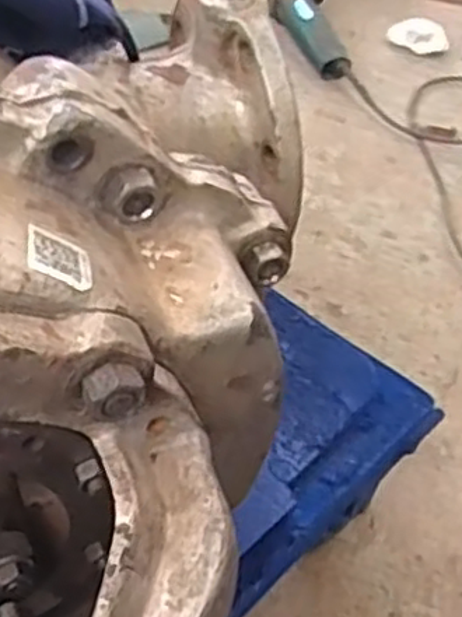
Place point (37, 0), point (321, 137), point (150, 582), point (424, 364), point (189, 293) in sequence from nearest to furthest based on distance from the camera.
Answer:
point (150, 582) < point (189, 293) < point (37, 0) < point (424, 364) < point (321, 137)

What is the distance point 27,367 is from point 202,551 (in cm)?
12.3

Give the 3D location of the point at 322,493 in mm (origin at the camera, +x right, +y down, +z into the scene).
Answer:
(79, 160, 732)

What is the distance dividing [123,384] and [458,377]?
0.832m

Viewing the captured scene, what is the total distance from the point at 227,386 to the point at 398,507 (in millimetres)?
603

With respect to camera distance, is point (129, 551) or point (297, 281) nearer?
point (129, 551)

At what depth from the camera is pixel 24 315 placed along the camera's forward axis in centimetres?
34.3

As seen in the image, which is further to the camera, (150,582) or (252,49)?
(252,49)

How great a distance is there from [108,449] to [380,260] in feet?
2.949

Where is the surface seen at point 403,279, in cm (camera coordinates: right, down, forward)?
(23.9, -3.9, 120.9)

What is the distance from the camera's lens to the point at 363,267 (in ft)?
4.006

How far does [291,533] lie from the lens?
2.319 ft

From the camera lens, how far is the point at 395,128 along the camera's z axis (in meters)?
1.438

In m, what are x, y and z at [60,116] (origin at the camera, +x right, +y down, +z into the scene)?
(-0.075, -0.084, 0.382)

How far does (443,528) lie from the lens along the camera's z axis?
3.176ft

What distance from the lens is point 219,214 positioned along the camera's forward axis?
46.3cm

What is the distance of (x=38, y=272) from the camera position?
0.345 metres

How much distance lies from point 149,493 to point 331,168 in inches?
41.04

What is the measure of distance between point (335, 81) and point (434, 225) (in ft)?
1.164

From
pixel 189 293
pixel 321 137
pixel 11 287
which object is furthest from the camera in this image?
pixel 321 137

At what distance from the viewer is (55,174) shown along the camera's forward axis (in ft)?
1.297

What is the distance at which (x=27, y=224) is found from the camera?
363 millimetres

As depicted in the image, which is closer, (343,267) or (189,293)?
(189,293)
